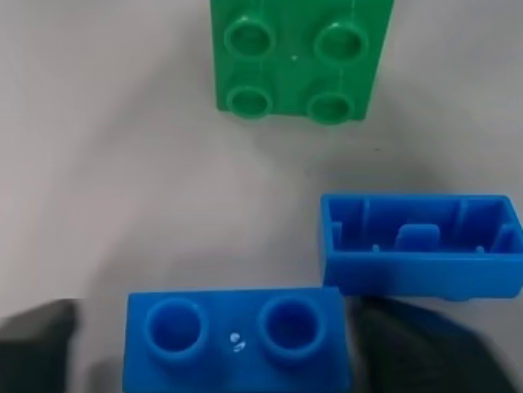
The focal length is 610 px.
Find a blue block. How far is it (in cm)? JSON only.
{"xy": [256, 356], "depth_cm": 8.5}
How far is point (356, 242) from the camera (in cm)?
10.5
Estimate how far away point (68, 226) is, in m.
0.122
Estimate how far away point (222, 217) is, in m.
0.120
